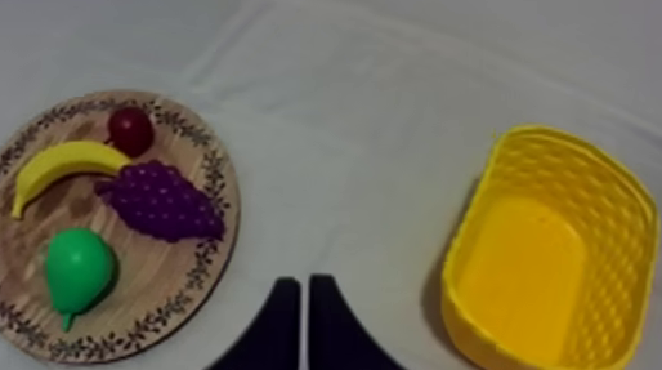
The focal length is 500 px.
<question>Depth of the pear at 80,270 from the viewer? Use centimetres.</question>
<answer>37.8 centimetres</answer>
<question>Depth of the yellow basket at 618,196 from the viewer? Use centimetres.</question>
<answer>43.1 centimetres</answer>
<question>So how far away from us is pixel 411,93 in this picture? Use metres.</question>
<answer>0.560 metres</answer>
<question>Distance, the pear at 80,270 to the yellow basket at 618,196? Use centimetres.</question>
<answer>49.7 centimetres</answer>
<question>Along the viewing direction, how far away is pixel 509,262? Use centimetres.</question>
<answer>46.8 centimetres</answer>
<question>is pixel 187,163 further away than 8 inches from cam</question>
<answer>yes</answer>
